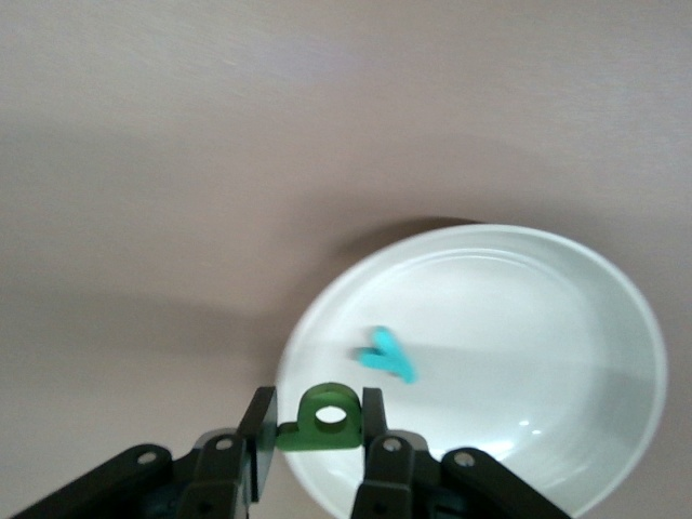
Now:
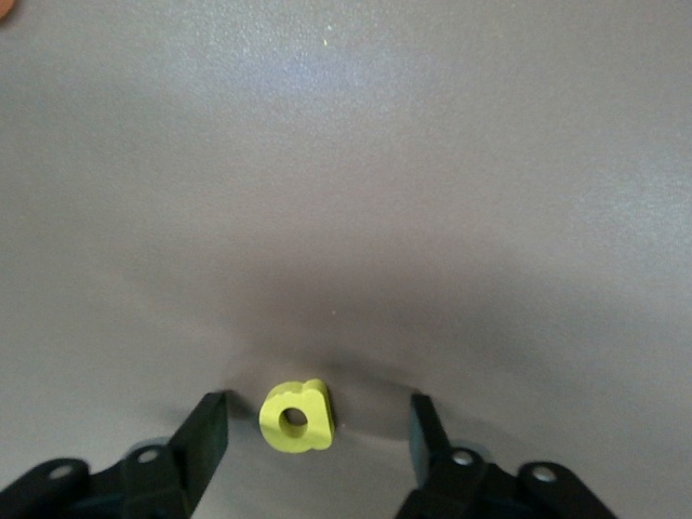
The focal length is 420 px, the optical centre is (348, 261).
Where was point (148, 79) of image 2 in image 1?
out of view
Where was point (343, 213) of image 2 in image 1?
out of view
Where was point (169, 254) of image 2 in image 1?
out of view
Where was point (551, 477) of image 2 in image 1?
on the gripper
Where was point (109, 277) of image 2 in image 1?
out of view
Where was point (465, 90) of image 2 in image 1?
out of view
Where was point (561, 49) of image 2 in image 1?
out of view
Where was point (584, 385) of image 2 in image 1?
[17, 307]
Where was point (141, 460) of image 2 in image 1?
on the gripper
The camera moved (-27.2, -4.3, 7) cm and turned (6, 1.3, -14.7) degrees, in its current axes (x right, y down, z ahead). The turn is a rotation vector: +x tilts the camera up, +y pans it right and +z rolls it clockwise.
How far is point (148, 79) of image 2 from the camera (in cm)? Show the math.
Match in image 1: out of view, so can't triangulate
Depth ≈ 13.4 cm
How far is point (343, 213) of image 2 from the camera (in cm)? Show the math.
Match in image 1: out of view, so can't triangulate
Depth ≈ 14.0 cm
